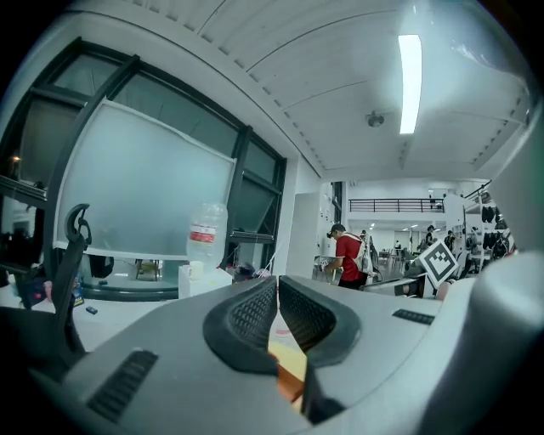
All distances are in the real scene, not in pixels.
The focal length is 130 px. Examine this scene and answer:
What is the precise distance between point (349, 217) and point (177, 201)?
8.266 meters

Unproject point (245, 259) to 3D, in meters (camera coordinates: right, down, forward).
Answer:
(-0.495, 0.758, 2.137)

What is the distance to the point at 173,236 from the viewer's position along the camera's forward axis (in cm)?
102.7

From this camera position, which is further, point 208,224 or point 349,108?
point 349,108

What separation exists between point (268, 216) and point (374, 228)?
8315mm

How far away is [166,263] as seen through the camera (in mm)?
1020

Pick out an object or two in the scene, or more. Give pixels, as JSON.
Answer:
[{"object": "ceiling strip light", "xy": [410, 83]}]

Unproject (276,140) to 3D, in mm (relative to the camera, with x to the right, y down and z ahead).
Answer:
(45, -1161, 1803)

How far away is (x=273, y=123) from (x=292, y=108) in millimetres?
359

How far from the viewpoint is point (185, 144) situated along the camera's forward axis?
1040 millimetres

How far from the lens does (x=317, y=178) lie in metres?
2.856

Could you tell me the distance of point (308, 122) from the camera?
1.667 metres

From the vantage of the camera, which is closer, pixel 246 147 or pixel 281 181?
pixel 246 147

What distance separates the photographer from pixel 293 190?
80.21 inches

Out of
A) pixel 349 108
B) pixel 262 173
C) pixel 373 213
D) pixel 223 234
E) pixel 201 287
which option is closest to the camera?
pixel 201 287

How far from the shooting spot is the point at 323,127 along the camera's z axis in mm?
1686

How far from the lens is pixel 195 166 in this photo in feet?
3.801

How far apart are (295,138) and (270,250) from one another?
6.177 feet
